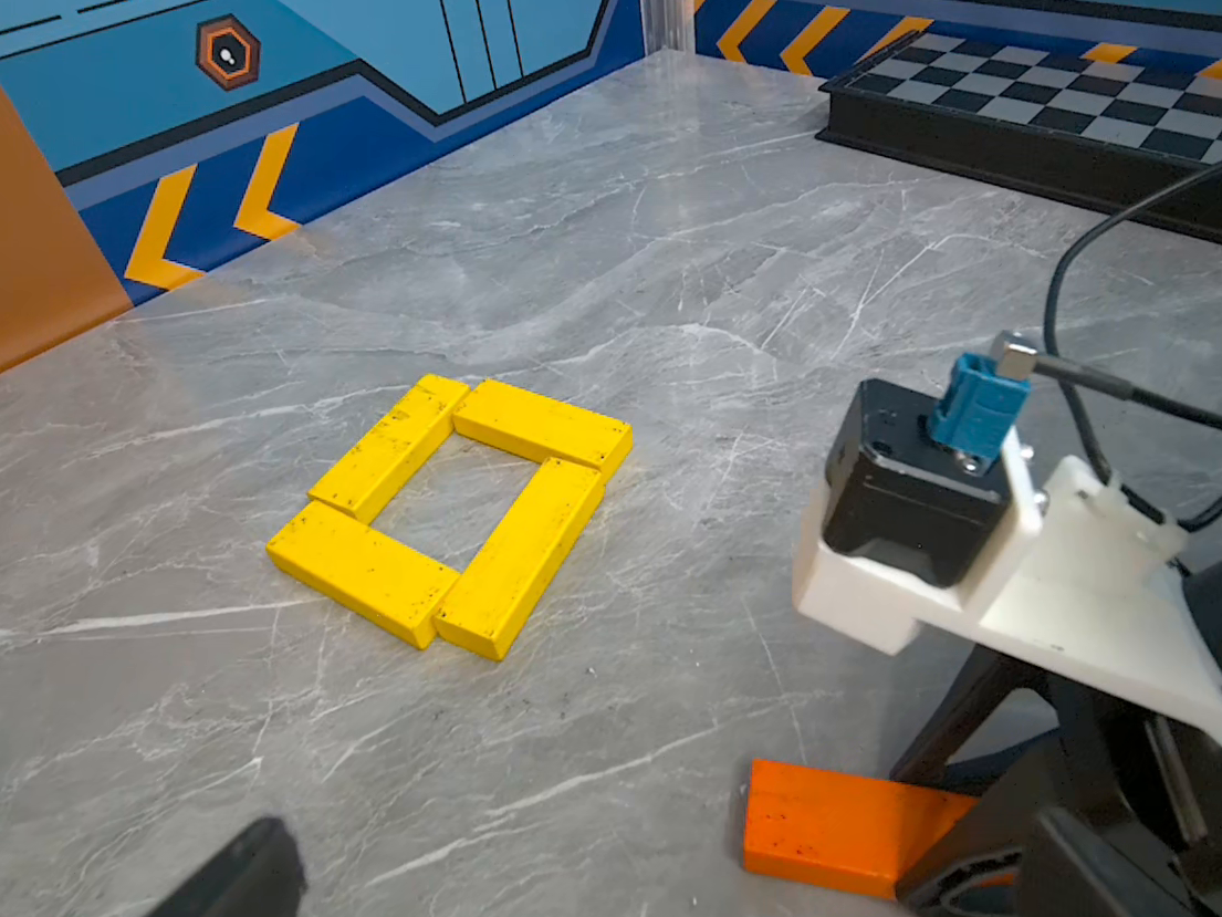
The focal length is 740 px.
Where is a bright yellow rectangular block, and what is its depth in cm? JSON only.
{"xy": [512, 571], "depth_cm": 30.8}
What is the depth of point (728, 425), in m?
0.38
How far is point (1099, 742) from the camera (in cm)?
16.4
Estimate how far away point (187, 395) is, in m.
0.43
